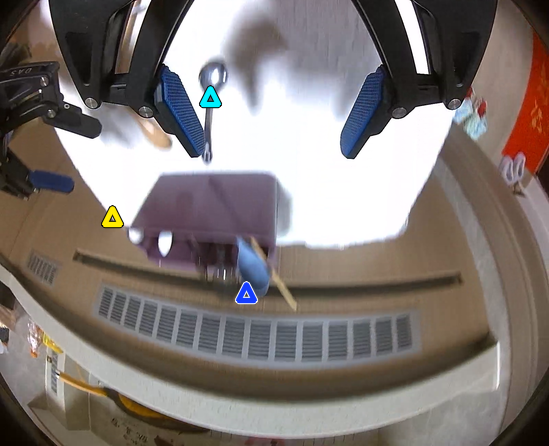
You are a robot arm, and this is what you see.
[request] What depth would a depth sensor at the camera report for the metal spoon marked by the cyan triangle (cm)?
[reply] The metal spoon marked by the cyan triangle sits about 18.3 cm away.
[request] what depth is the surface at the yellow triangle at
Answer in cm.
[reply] About 36.4 cm from the camera.
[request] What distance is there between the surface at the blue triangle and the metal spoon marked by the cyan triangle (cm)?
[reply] approx 26.7 cm
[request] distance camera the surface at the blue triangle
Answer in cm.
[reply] Somewhere near 30.2 cm.
